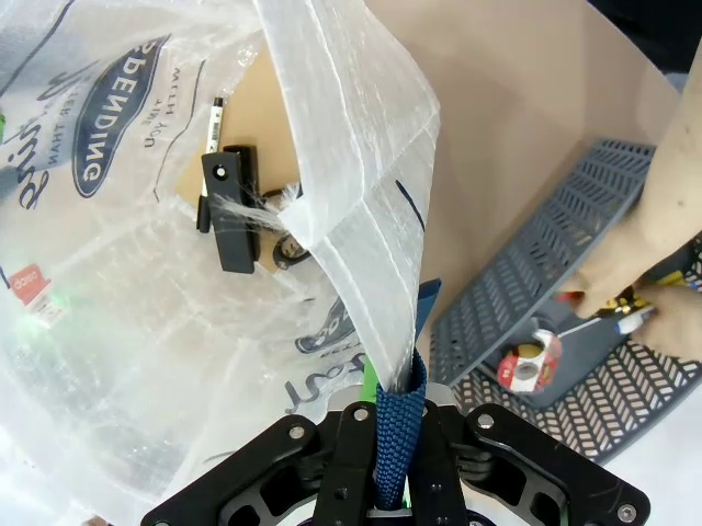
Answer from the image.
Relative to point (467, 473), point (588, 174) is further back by 19.6 cm.
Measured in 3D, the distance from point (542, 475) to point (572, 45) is 37.3 cm.
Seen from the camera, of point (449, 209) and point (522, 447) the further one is point (449, 209).
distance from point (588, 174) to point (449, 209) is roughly 13.7 cm
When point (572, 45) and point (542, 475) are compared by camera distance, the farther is point (572, 45).
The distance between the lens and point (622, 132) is 30.5 cm.
